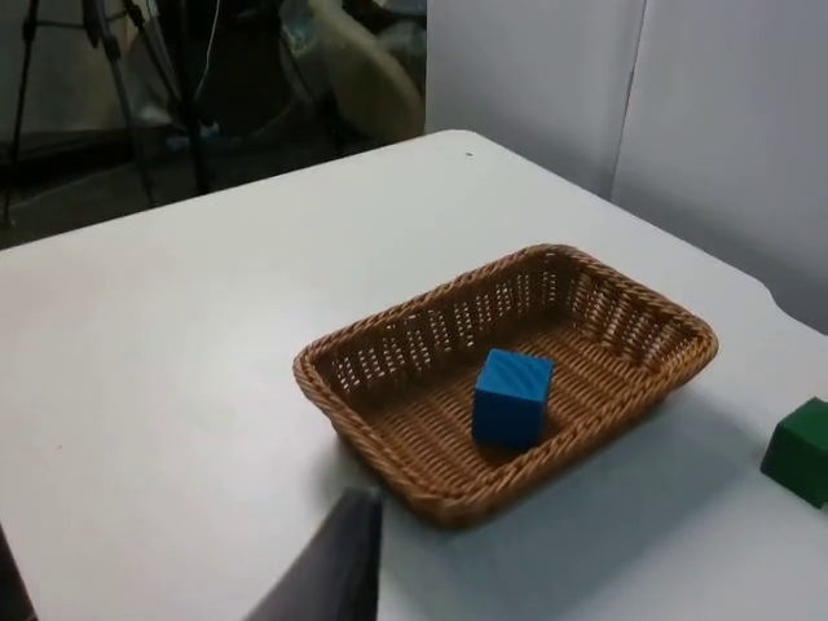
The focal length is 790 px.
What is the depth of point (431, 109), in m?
1.291
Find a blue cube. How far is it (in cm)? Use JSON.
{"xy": [511, 396], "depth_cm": 55.9}
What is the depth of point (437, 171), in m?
1.003
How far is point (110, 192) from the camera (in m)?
2.495
